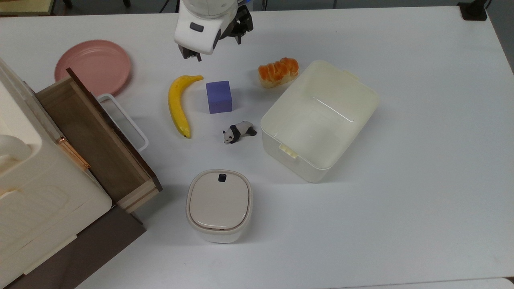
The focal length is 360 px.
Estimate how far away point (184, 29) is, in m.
0.558
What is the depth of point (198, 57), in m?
0.735
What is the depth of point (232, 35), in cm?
70.0
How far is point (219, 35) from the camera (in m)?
0.577
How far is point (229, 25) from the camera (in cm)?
61.9
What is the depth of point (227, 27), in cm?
61.8
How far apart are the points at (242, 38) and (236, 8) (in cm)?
17.6
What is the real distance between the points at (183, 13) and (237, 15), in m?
0.145
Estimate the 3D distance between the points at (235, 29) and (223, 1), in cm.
18.2
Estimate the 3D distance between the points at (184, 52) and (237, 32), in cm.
11.1
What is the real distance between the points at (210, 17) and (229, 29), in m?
0.085
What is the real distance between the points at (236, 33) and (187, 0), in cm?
18.1
